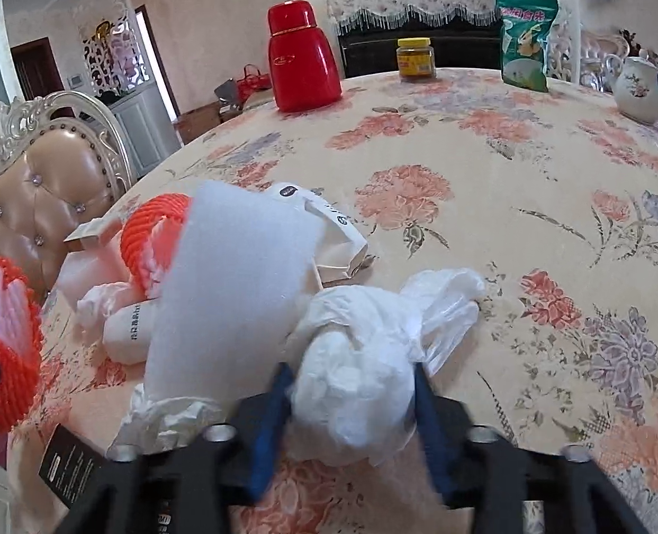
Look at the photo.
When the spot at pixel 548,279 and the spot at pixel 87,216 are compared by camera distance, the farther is the spot at pixel 87,216.
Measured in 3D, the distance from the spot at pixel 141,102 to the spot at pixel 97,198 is 278.3 cm.
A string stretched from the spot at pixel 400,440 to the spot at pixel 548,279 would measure 15.3 cm.
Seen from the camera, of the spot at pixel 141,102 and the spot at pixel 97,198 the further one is the spot at pixel 141,102.
